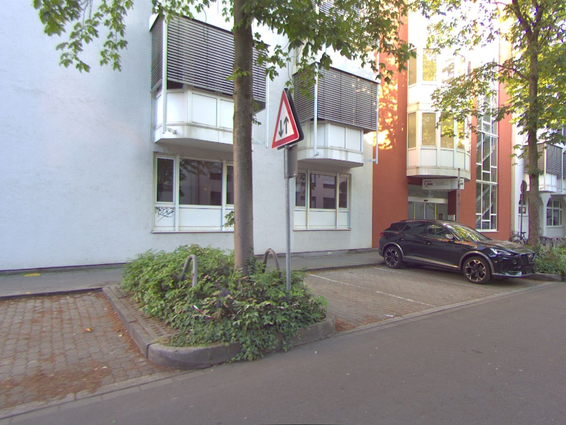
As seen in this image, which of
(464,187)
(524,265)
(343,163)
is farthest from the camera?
(464,187)

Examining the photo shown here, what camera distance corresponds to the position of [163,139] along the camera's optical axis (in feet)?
31.8

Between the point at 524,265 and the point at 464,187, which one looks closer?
the point at 524,265

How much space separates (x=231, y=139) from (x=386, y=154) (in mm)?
12030

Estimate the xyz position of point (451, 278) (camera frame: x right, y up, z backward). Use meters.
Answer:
(4.37, -1.64, -8.79)

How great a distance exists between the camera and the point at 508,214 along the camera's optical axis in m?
21.9

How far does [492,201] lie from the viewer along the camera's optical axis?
21147 mm

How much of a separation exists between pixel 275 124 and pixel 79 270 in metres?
6.51

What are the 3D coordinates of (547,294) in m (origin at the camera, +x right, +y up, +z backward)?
(5.47, -1.63, -6.89)

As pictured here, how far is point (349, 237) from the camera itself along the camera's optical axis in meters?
13.8

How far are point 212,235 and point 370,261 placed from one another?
5054 millimetres

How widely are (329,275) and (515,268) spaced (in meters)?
4.55

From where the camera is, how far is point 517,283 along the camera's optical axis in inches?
324

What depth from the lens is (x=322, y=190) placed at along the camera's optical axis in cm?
1649

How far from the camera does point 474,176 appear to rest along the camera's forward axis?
931 inches

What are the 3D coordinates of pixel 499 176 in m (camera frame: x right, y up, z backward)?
(13.64, 2.17, -21.22)

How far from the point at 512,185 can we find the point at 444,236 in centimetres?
1635

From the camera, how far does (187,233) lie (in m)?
10.3

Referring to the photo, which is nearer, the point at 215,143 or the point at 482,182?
the point at 215,143

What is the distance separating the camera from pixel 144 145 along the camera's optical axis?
962cm

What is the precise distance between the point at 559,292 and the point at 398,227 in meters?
4.43

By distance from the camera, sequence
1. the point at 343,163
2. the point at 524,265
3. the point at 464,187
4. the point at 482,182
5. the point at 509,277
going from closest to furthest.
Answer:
the point at 524,265, the point at 509,277, the point at 343,163, the point at 464,187, the point at 482,182

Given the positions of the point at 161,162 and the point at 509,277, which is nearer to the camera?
the point at 509,277
